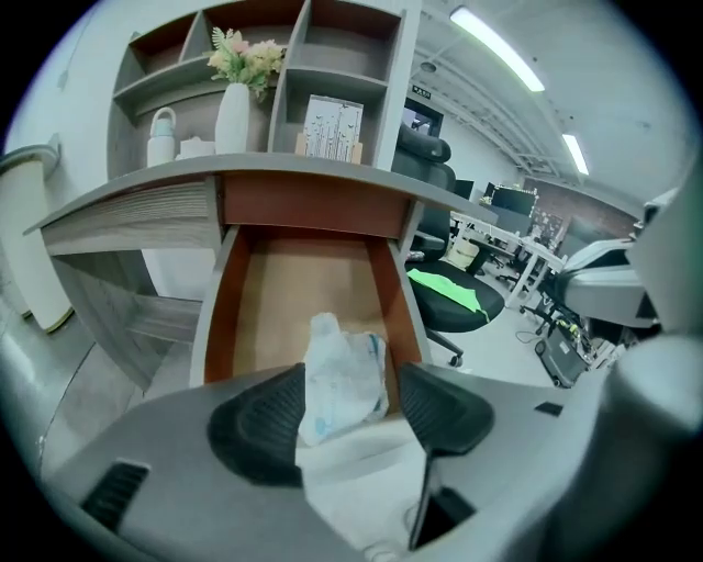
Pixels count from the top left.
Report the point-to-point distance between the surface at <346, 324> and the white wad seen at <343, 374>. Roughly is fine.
approx 3 inches

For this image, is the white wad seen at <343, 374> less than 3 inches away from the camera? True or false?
false

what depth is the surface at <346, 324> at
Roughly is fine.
Roughly 7 inches from the viewpoint.

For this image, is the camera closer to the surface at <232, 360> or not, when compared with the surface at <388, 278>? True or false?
true

